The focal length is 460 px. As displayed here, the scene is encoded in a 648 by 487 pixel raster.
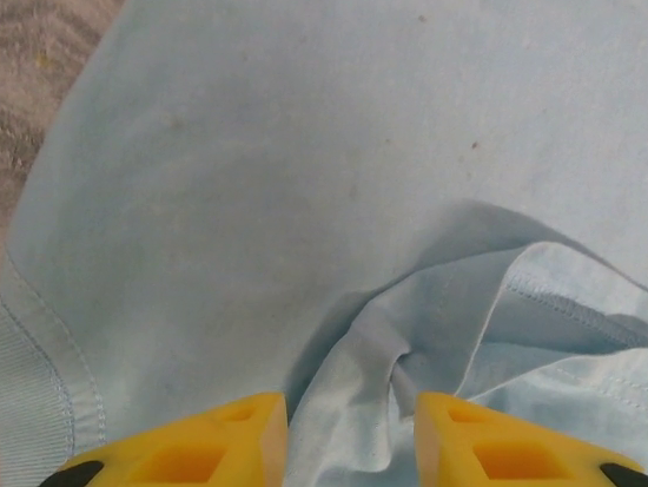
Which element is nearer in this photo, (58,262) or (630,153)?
(58,262)

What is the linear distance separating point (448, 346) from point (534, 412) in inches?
1.53

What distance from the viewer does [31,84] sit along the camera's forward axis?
116mm

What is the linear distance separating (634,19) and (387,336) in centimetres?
13.3

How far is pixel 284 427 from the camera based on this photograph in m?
0.091

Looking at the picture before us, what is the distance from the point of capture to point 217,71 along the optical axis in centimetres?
12.4

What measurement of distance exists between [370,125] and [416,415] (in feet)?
0.263

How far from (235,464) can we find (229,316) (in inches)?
2.55

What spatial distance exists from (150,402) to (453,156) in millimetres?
110

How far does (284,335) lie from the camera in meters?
0.130

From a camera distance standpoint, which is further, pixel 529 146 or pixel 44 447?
pixel 529 146

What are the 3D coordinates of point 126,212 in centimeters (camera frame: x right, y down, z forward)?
(-5.1, -0.8, 12.1)

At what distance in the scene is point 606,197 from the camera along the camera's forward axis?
0.486 feet

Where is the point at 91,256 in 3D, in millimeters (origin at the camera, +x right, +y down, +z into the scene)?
(-59, 3, 120)

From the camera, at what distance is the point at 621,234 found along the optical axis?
0.491 feet

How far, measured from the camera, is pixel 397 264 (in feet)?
0.444

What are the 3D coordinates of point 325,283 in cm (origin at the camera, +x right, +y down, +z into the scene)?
(0.1, 1.1, 13.2)

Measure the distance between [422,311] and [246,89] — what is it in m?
0.080

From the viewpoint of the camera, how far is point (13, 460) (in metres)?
0.119

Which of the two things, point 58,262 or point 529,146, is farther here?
point 529,146

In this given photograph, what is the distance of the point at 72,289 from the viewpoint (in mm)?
120
